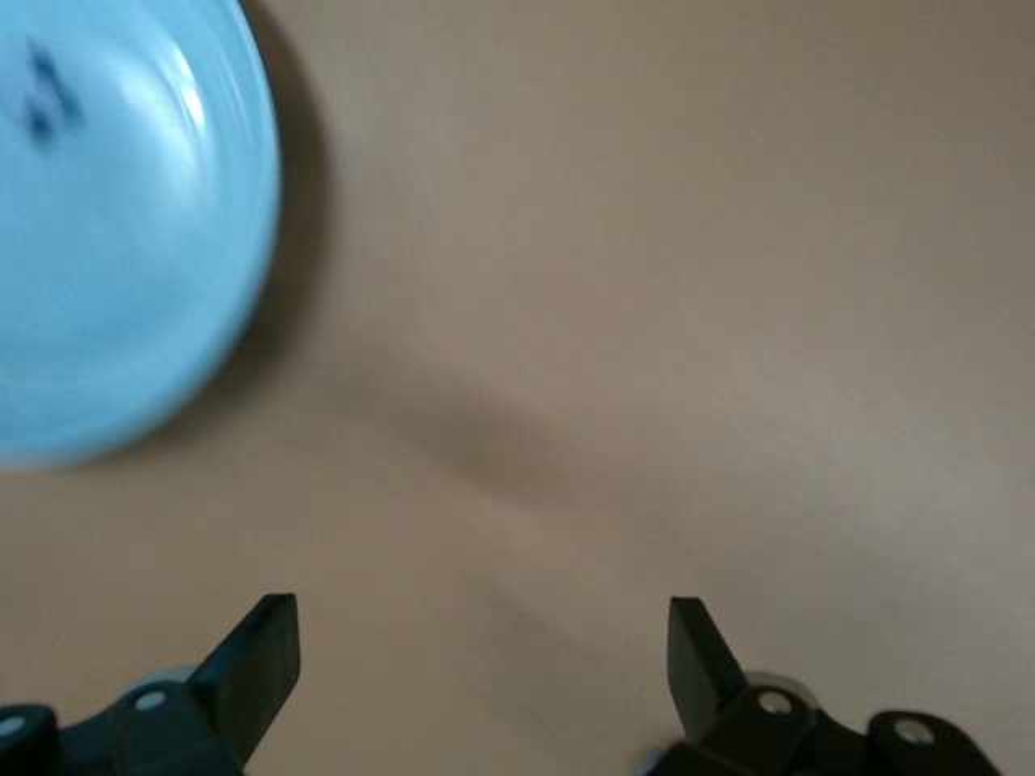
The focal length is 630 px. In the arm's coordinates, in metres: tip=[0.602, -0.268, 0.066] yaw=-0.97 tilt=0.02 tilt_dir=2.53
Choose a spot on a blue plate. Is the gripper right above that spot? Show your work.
Blue plate: pixel (141, 152)
Going straight down, the gripper lands at: (499, 541)
Offset right in the picture ≈ -0.119 m
Offset up in the picture ≈ 0.143 m
Picture right, in the arm's axes = (cos(yaw), sin(yaw)) = (cos(-0.97), sin(-0.97)) = (0.565, -0.825)
Picture up, in the arm's axes = (-sin(yaw), cos(yaw)) = (0.825, 0.565)
Move = offset right × picture right + offset up × picture up = -0.119 × (0.565, -0.825) + 0.143 × (0.825, 0.565) = (0.051, 0.179) m
Target = tip + move = (0.602, -0.268) + (0.051, 0.179) = (0.653, -0.089) m
Distance to move = √(0.051² + 0.179²) = 0.186 m
Lined up (within 0.02 m)? 0.186 ≥ 0.02, so no
